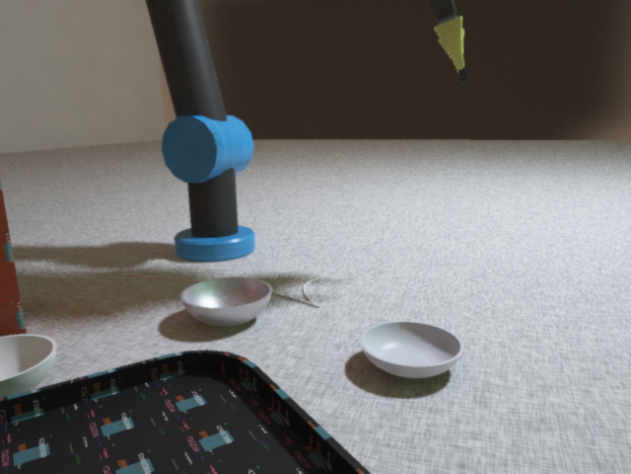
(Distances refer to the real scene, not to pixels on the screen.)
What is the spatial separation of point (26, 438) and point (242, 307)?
231 mm

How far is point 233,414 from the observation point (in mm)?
398

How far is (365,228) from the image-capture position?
1057 mm

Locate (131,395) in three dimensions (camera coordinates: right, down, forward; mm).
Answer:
(-160, 138, 428)

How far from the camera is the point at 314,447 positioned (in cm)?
35.0

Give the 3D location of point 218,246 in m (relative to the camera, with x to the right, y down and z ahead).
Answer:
(-0.163, 0.016, 0.822)

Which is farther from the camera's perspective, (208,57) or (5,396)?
(208,57)

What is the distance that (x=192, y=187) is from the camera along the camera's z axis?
83.4 cm

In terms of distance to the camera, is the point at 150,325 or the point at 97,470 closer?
the point at 97,470

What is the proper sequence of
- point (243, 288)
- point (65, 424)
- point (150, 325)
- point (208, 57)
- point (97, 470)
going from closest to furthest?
point (97, 470), point (65, 424), point (150, 325), point (243, 288), point (208, 57)

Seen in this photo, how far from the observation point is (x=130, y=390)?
43.5 cm

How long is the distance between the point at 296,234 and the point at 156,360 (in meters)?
0.59

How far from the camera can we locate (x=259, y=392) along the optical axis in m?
0.42

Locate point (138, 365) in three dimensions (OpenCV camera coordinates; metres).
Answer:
(-0.159, 0.115, 0.440)

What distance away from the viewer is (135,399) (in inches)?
16.59

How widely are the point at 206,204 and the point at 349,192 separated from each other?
0.79 metres

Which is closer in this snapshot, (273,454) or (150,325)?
(273,454)

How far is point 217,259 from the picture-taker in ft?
2.71

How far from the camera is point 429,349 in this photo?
0.50 m

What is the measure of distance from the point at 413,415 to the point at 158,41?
70.0 cm

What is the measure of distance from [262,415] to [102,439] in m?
0.12

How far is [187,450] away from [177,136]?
562mm

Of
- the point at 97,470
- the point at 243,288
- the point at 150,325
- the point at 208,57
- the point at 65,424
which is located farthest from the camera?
the point at 208,57
